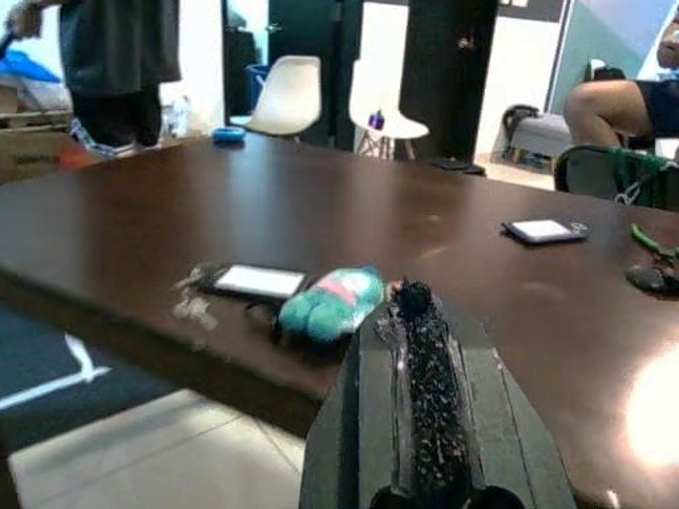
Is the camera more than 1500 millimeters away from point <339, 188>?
no
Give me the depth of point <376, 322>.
approx. 97 millimeters
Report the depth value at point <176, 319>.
approx. 447 millimeters
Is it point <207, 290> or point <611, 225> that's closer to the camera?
point <207, 290>
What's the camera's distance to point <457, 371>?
approx. 84 millimeters
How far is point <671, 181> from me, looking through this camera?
approx. 1032 millimeters
